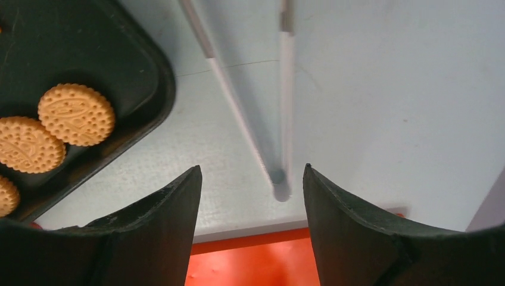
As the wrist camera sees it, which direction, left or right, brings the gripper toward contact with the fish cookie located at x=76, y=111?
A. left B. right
A
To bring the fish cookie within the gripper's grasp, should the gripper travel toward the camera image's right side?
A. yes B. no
B
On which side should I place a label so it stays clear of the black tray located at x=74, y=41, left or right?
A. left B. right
B
